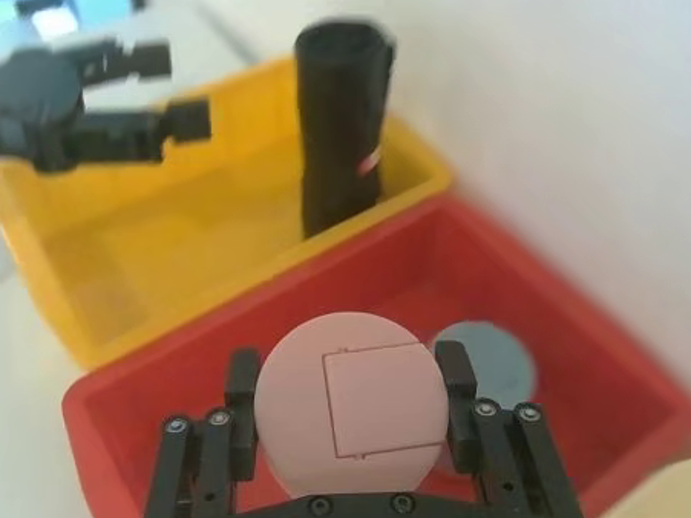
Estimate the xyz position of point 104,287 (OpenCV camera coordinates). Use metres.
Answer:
(-0.159, 0.019, 0.391)

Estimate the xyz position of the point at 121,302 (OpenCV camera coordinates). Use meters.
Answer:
(-0.145, 0.028, 0.384)

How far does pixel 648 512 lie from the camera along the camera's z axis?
27.1 centimetres

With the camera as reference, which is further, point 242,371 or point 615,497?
point 615,497

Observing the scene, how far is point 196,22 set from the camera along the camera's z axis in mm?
613

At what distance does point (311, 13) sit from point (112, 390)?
1.029 feet

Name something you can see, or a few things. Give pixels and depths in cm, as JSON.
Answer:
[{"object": "lifted jar", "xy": [353, 402], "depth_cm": 15.6}]

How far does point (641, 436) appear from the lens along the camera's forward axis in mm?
297

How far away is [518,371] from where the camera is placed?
0.266 m

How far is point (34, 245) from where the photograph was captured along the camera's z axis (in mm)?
324

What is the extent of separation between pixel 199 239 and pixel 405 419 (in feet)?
0.964

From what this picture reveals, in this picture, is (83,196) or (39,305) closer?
(39,305)

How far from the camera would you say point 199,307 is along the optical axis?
30.2cm

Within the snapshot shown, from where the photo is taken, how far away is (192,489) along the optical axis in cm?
13.8

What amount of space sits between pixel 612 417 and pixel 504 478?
0.200 meters

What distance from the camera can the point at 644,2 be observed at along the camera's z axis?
23.6cm

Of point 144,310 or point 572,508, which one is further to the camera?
point 144,310

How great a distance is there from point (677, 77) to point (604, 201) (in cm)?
7.1
